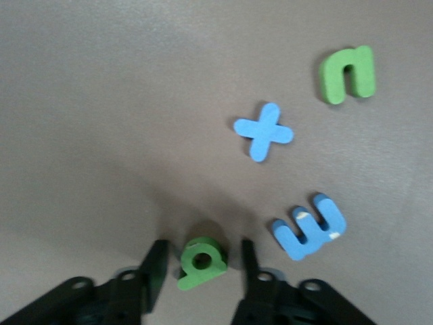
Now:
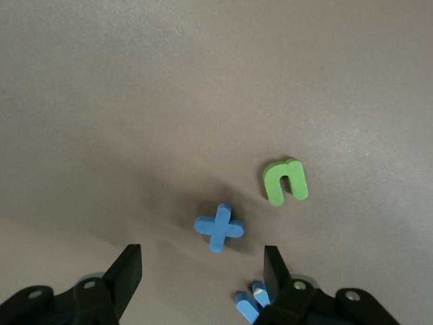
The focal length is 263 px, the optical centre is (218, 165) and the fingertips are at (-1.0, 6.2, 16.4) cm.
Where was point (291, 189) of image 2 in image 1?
[356, 83]
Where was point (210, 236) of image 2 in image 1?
[252, 140]
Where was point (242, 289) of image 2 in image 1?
[280, 216]
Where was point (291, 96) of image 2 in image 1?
out of view
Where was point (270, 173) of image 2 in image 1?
[332, 60]
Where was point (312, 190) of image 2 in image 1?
[381, 86]
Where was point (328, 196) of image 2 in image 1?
[400, 93]
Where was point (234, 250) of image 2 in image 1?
[280, 160]
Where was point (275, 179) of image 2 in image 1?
[337, 68]
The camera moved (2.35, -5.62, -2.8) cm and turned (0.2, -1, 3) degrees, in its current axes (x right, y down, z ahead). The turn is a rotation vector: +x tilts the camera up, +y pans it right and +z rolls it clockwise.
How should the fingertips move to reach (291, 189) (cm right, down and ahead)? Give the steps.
Match in image 1: (356, 83)
Lens distortion: small
Without the rotation = (356, 83) rotated by (-0.2, 1, -3) degrees = (357, 76)
Parallax in y = 76 - 189 = -113 px
Pixels from centre = 76 - 165 = -89 px
Depth = (focal length · move down - pixels from centre · move ahead) / parallax = (263 · (-5.62) - (-89) · (-2.8)) / (-113) = (-1478.06 - 249.2) / (-113) = -1727.26 / (-113) = 15.3 cm
Right of the camera = (x - centre x) · depth / focal length = (291 - 218) · 15.3 / 263 = 4.2 cm
Down from the camera = (y - centre y) · depth / focal length = (189 - 165) · 15.3 / 263 = 1.4 cm
From the fingertips = (right, down, depth) - fingertips = (4.2, 1.4, 15.3) - (-1.0, 6.2, 16.4) = (5.2, -4.8, -1.1) cm
Would closing now pinch that exact spot? no
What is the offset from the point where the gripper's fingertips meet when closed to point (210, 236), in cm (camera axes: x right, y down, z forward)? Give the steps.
Match in image 1: (252, 140)
Lens distortion: small
Without the rotation = (252, 140) rotated by (-0.2, 1, -3) degrees = (255, 139)
Parallax in y = 139 - 236 = -97 px
Pixels from centre = 139 - 165 = -26 px
Depth = (focal length · move down - pixels from centre · move ahead) / parallax = (263 · (-5.62) - (-26) · (-2.8)) / (-97) = (-1478.06 - 72.8) / (-97) = -1550.86 / (-97) = 16.0 cm
Right of the camera = (x - centre x) · depth / focal length = (210 - 218) · 16.0 / 263 = -0.5 cm
Down from the camera = (y - centre y) · depth / focal length = (236 - 165) · 16.0 / 263 = 4.3 cm
From the fingertips = (right, down, depth) - fingertips = (-0.5, 4.3, 16.0) - (-1.0, 6.2, 16.4) = (0.5, -1.9, -0.4) cm
Would closing now pinch that exact spot? no
